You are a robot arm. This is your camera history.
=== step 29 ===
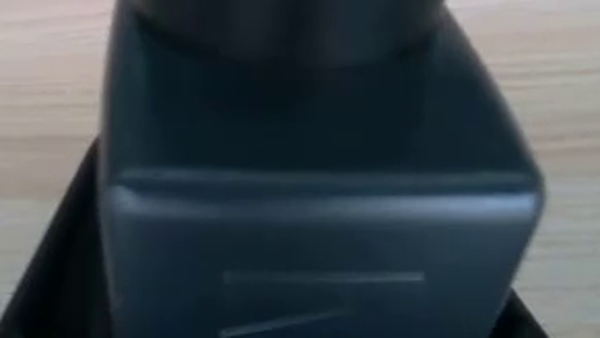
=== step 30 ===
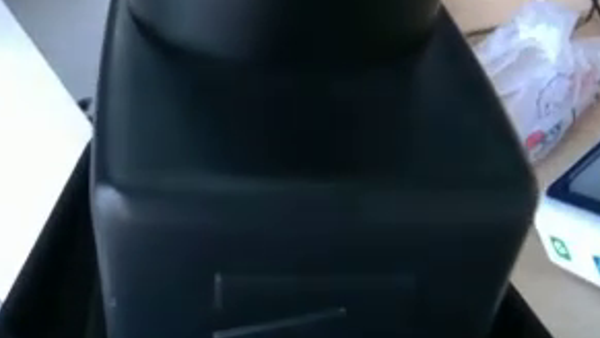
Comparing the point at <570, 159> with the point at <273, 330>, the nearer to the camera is the point at <273, 330>.
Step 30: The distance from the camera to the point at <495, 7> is 44.8 inches.
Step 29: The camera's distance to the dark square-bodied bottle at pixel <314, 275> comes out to 2.4 inches.
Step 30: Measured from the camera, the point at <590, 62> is 28.4 inches away.
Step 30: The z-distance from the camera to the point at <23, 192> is 132.2 inches.
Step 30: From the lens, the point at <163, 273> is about 2.3 inches away.
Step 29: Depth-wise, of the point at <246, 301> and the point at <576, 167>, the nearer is the point at <246, 301>.
